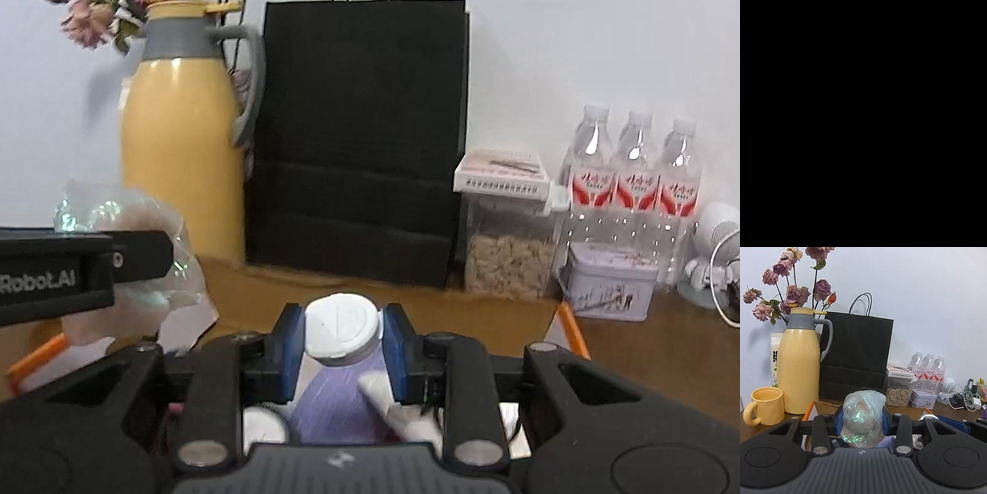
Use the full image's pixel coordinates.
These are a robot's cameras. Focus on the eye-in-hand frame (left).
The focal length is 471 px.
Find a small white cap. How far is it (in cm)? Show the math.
Location: (343, 329)
Edge pixels: (341, 292), (341, 366)
Apparent size = 366 - 292 = 74 px
True size ≈ 2.3 cm
Depth = focal length × true size / apparent size = 471 × 2.3 / 74 = 14.6 cm
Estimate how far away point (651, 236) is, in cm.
49.8
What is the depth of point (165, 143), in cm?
44.3
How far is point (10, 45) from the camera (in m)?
0.86
